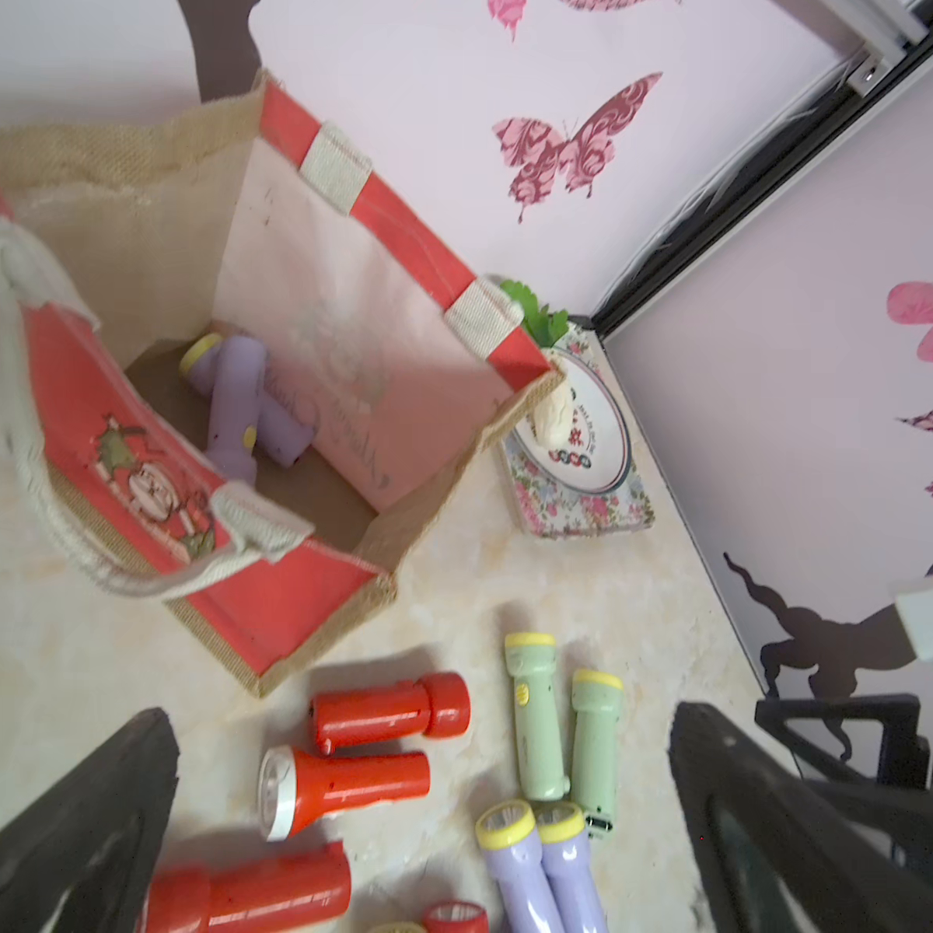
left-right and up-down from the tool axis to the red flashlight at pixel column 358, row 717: Left 0.04 m, then down 0.24 m
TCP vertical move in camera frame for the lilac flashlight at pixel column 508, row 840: Down
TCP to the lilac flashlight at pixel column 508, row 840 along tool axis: 0.16 m
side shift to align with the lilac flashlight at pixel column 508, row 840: Right 0.07 m
